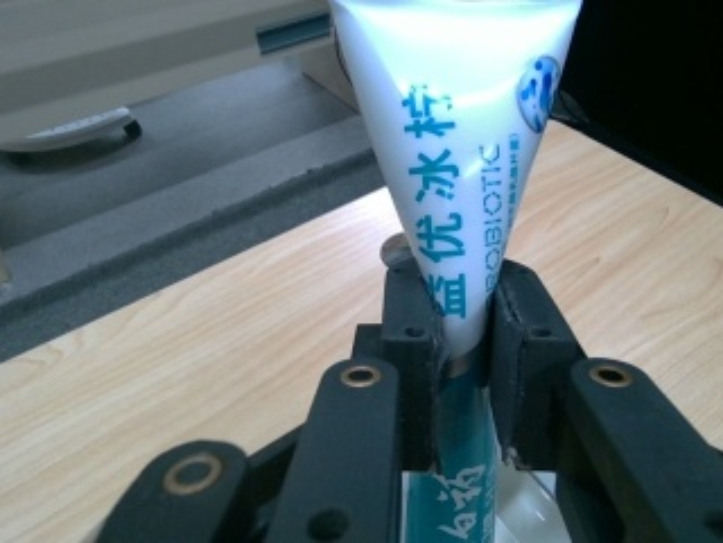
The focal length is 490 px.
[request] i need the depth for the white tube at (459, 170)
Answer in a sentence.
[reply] The white tube at (459, 170) sits 7.5 centimetres from the camera.
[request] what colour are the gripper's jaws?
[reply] black
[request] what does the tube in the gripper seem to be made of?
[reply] it looks like it's made of smooth, soft plastic.
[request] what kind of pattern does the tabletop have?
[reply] it has a light wood grain pattern.
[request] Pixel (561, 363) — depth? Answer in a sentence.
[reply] Looking through the camera, pixel (561, 363) is about 7.5 centimetres away.
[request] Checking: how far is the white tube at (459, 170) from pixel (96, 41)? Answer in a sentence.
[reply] Measured in 3D, the distance from the white tube at (459, 170) to pixel (96, 41) is 128.1 centimetres.
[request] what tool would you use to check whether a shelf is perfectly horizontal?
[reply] a spirit level
